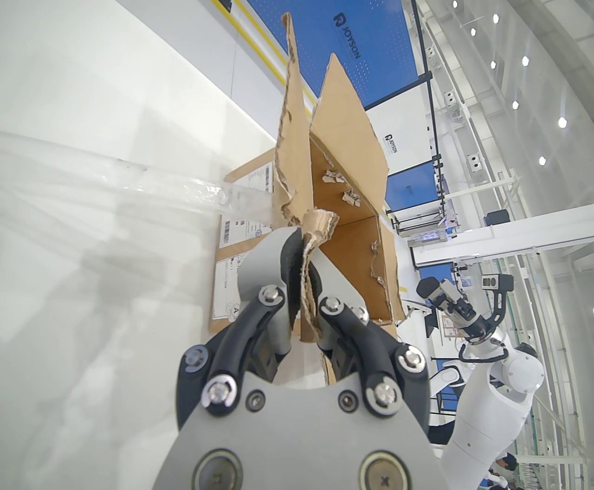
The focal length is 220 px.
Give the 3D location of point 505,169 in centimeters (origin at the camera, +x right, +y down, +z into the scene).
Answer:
(591.7, -222.8, 613.4)

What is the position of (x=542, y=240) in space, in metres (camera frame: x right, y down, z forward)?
(5.884, -0.110, 5.015)

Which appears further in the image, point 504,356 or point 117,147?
point 504,356

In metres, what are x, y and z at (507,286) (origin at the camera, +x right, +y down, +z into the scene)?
(0.416, 0.083, 0.428)

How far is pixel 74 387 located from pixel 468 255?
7.512m

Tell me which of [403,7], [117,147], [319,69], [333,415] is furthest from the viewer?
[319,69]

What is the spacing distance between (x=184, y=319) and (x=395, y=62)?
2549 mm

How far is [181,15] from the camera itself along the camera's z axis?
1122mm

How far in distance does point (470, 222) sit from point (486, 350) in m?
7.668

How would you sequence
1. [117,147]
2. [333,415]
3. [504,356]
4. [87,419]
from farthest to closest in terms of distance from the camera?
[504,356] > [117,147] > [87,419] > [333,415]

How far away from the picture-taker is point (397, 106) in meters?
2.316

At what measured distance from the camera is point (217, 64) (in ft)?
4.312

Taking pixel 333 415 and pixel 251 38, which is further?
pixel 251 38

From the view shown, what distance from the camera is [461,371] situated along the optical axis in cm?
231.8

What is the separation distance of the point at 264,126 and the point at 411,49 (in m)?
1.441

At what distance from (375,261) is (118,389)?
429 millimetres

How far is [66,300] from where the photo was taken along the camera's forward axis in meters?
0.179

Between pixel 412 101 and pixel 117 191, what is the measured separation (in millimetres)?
2817

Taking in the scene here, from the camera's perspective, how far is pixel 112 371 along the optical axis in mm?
196

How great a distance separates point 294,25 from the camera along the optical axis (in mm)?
1653

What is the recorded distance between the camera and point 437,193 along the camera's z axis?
4.026 metres

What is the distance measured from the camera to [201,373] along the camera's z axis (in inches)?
2.82
